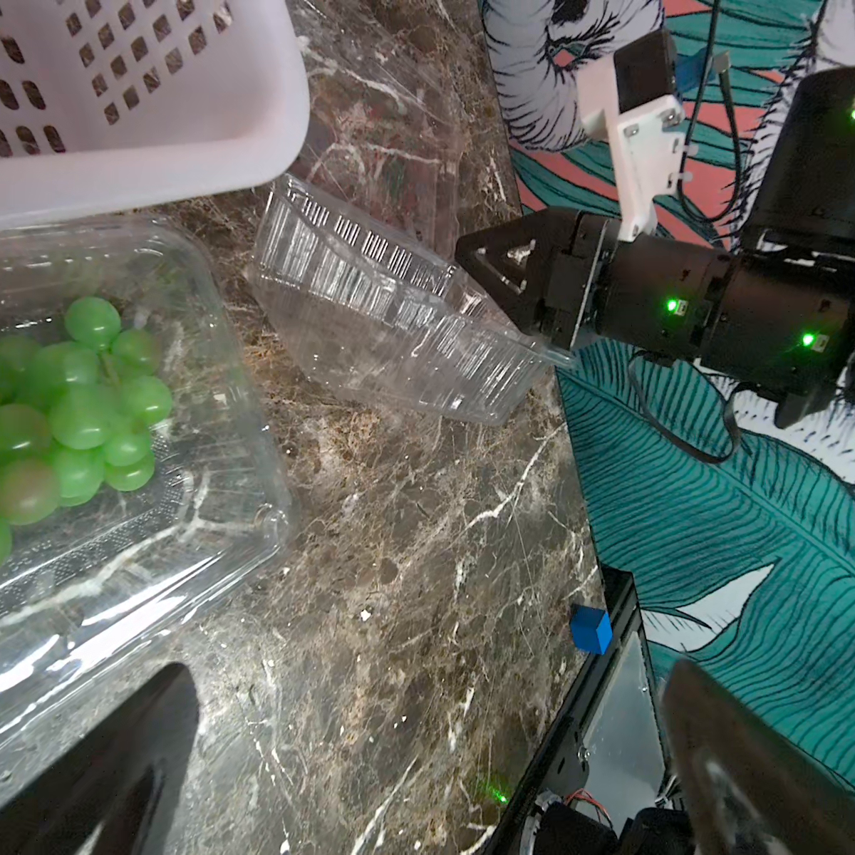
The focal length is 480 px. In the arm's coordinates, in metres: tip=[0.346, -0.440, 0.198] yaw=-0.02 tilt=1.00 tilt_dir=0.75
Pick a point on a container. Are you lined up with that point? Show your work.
Container: pixel (130, 559)
Where the gripper would land if lowered vertically: (125, 584)
Gap right in the picture: about 0.001 m
Gap up in the picture: about 0.009 m
Picture right, in the arm's axes = (cos(yaw), sin(yaw)) = (cos(-0.02), sin(-0.02)) = (1.000, -0.020)
Picture up, in the arm's axes = (-sin(yaw), cos(yaw)) = (0.020, 1.000)
Move = gap right * picture right + gap up * picture up = 0.001 * (1.000, -0.020) + 0.009 * (0.020, 1.000) = (0.001, 0.009) m
Goal = tip + move = (0.346, -0.440) + (0.001, 0.009) = (0.347, -0.431) m
Length of the move = sqrt(0.001^2 + 0.009^2) = 0.009 m
Lined up (within 0.02 m)? 0.009 < 0.02, so yes
